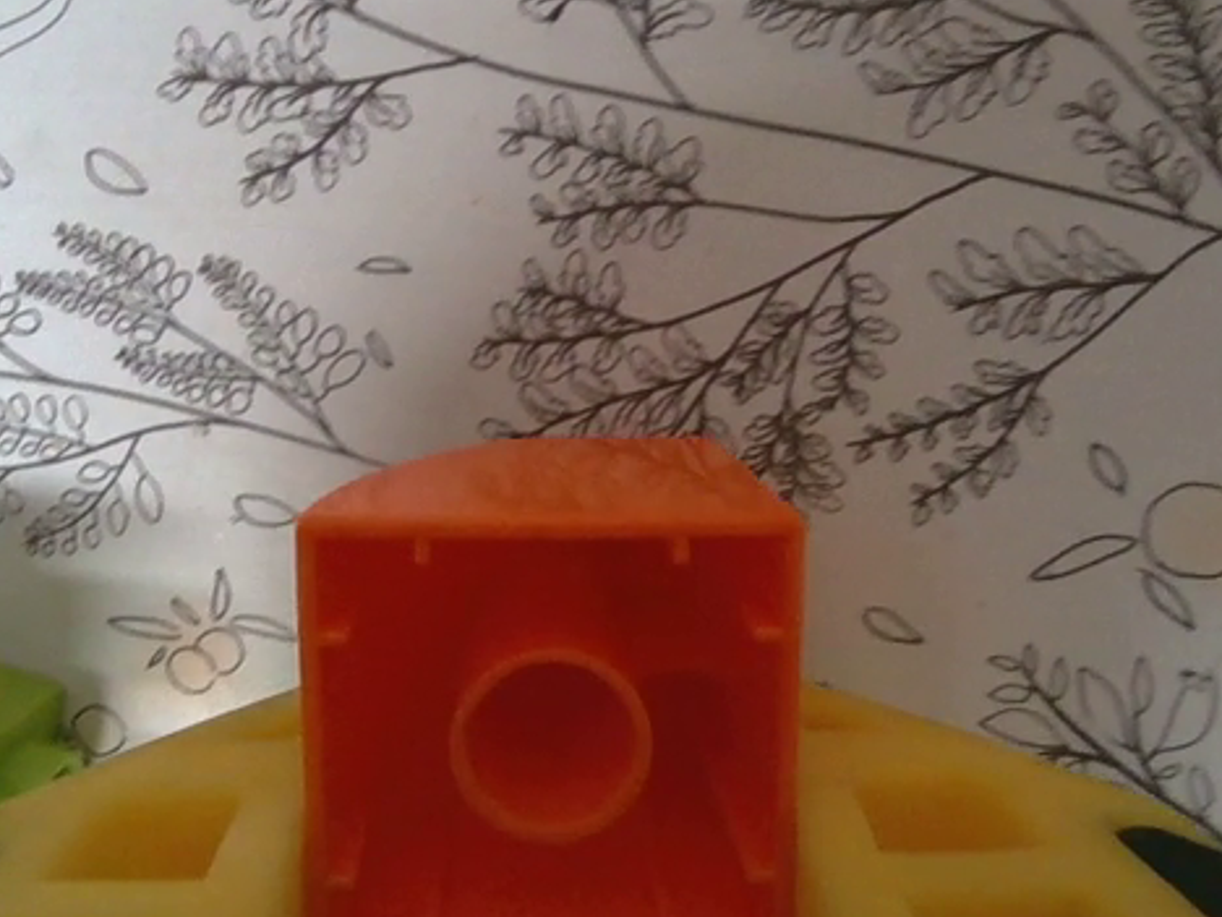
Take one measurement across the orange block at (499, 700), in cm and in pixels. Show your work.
Real span ≈ 3.2 cm
Opposite edges: (304, 700), (797, 700)
Apparent span = 797 − 304 = 493 px
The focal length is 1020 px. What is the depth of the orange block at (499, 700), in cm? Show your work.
Distance from the camera = focal length × real span / apparent span = 1020 × 3.2 / 493 = 6.6 cm
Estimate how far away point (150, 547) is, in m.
0.10
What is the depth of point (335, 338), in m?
0.10
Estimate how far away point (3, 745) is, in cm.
9.6
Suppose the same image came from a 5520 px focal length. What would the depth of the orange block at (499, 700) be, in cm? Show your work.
Distance from the camera = focal length × real span / apparent span = 5520 × 3.2 / 493 = 35.8 cm
